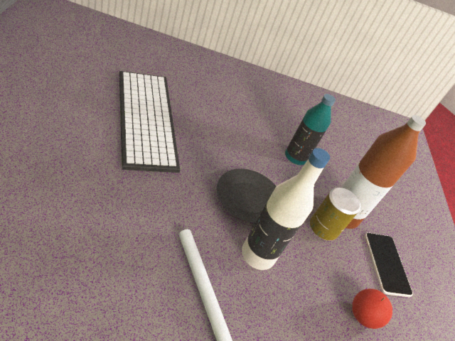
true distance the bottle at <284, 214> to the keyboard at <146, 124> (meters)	0.462
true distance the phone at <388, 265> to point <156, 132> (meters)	0.626
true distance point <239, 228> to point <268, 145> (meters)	0.309
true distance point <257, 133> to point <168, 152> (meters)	0.287
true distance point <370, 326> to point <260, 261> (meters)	0.241
